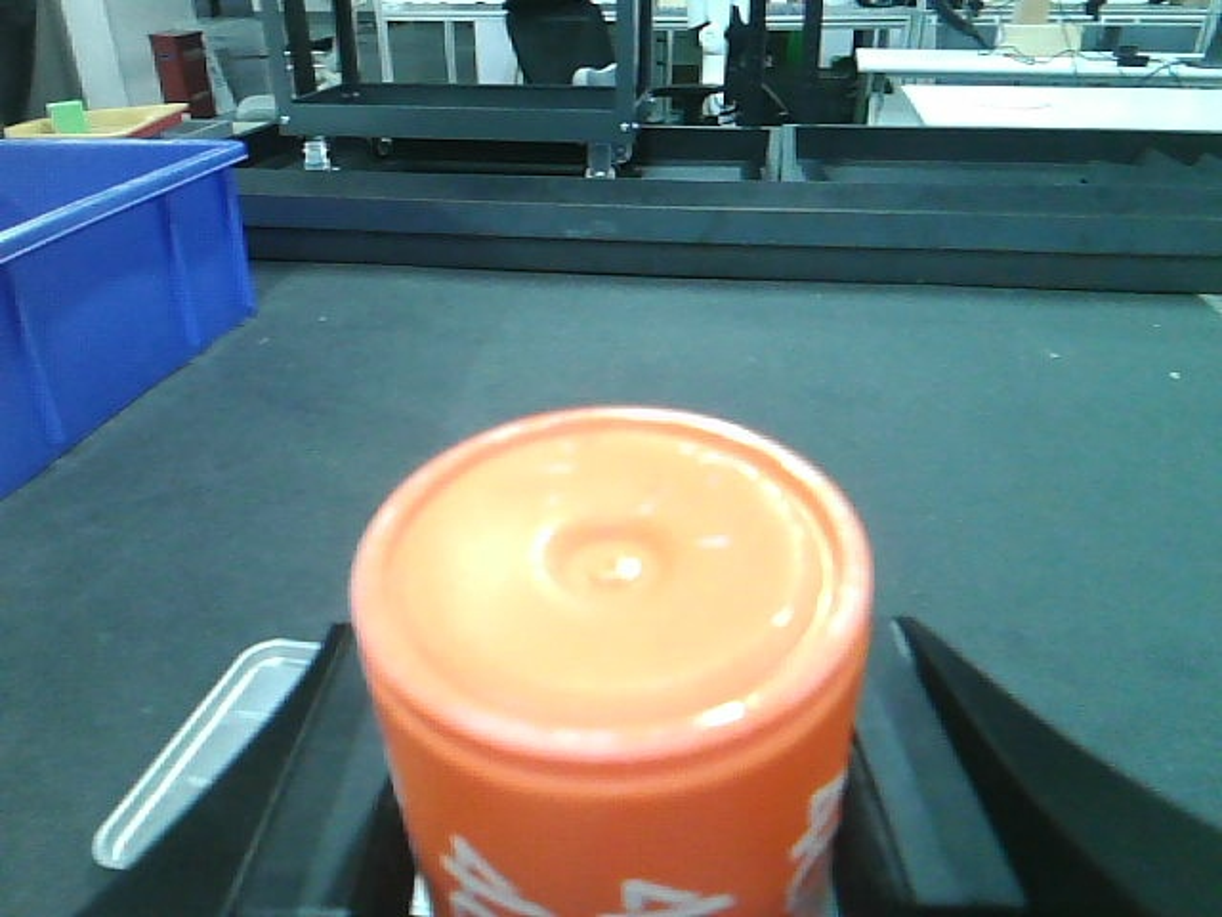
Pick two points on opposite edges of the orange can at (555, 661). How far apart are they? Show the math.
Physical size ≈ 4.4 cm
Edge pixels: (361, 661), (865, 661)
Size in pixels = 865 − 361 = 504 px
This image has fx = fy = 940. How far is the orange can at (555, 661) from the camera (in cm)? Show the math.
Distance from the camera = focal length × physical size / size in pixels = 940 × 4.4 / 504 = 8.2 cm
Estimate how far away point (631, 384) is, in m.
0.812
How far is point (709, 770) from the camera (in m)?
0.074
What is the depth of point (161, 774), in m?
0.444
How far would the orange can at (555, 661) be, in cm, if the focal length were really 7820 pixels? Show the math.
Distance from the camera = focal length × physical size / size in pixels = 7820 × 4.4 / 504 = 68.3 cm
